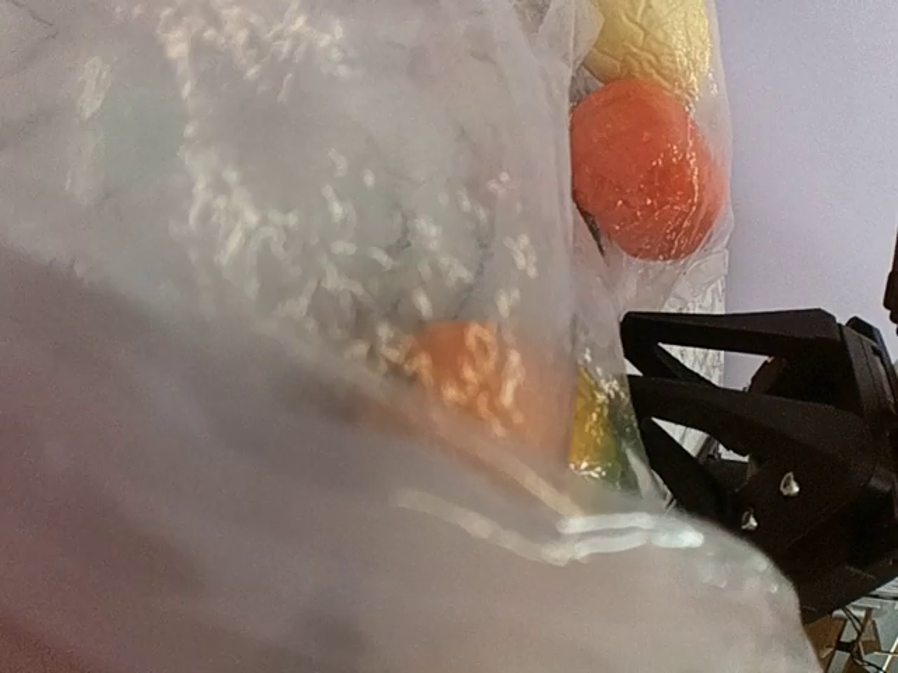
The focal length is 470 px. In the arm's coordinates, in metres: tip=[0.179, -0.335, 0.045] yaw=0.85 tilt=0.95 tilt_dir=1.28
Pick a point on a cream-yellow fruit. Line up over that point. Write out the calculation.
Cream-yellow fruit: pixel (653, 41)
Going straight down, the gripper lands at: (353, 542)
Error right in the image: about 0.120 m
Error up in the image: about 0.177 m
Image right, in the arm's axes = (cos(yaw), sin(yaw)) = (cos(0.85), sin(0.85)) = (0.660, 0.751)
Image up, in the arm's axes = (-sin(yaw), cos(yaw)) = (-0.751, 0.660)
Move = error right * image right + error up * image up = 0.120 * (0.660, 0.751) + 0.177 * (-0.751, 0.660) = (-0.054, 0.207) m
Target = tip + move = (0.179, -0.335) + (-0.054, 0.207) = (0.125, -0.128) m
Length of the move = sqrt((-0.054)^2 + 0.207^2) = 0.214 m
Lined up to begin with (within 0.02 m)? 0.214 >= 0.02, so no
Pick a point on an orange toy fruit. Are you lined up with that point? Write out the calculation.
Orange toy fruit: pixel (650, 181)
Going straight down, the gripper lands at: (353, 542)
Error right in the image: about 0.118 m
Error up in the image: about 0.111 m
Image right, in the arm's axes = (cos(yaw), sin(yaw)) = (cos(0.85), sin(0.85)) = (0.660, 0.751)
Image up, in the arm's axes = (-sin(yaw), cos(yaw)) = (-0.751, 0.660)
Move = error right * image right + error up * image up = 0.118 * (0.660, 0.751) + 0.111 * (-0.751, 0.660) = (-0.005, 0.162) m
Target = tip + move = (0.179, -0.335) + (-0.005, 0.162) = (0.174, -0.173) m
Length of the move = sqrt((-0.005)^2 + 0.162^2) = 0.162 m
Lined up (within 0.02 m)? 0.162 >= 0.02, so no
